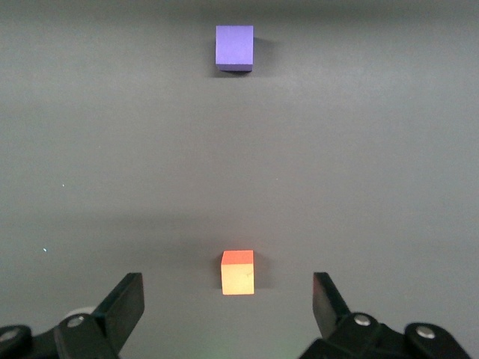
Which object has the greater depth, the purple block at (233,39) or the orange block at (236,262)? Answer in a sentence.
Given the purple block at (233,39) and the orange block at (236,262), the farther one from the lens is the orange block.

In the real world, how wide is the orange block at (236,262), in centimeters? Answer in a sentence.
The physical width of the orange block at (236,262) comes out to 6.0 cm.

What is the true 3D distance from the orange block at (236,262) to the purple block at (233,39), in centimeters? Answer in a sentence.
In the real scene, the orange block at (236,262) and the purple block at (233,39) are separated by 39.9 cm, point to point.

